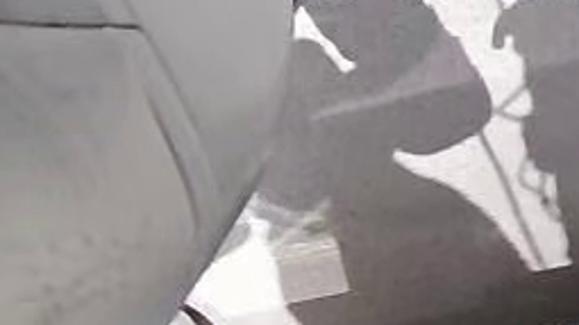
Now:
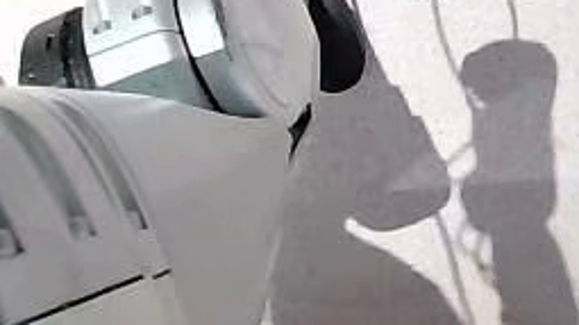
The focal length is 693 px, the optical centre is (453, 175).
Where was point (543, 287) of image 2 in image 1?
out of view
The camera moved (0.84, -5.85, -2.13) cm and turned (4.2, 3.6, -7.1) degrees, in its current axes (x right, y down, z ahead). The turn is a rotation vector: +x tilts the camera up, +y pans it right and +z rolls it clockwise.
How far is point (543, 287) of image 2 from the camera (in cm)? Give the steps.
In image 1: out of view, so can't triangulate
Depth ≈ 78.5 cm
